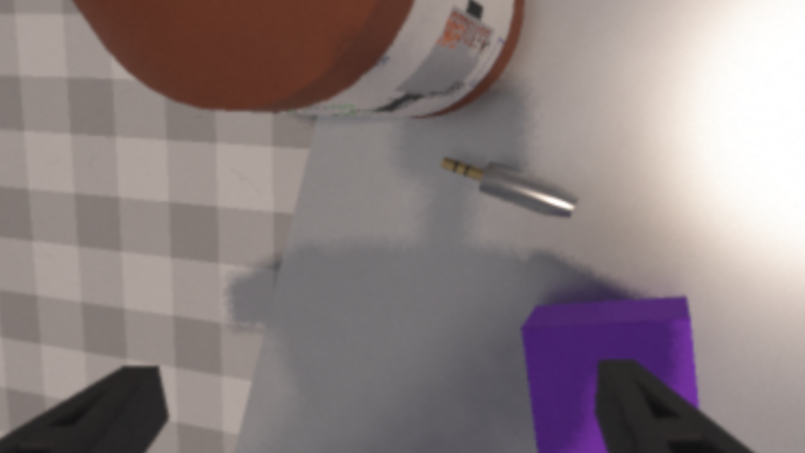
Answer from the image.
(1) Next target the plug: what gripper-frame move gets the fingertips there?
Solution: 29 mm right, 2 mm up and 97 mm forward in the hand's frame.
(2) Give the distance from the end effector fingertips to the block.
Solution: About 91 mm from the block.
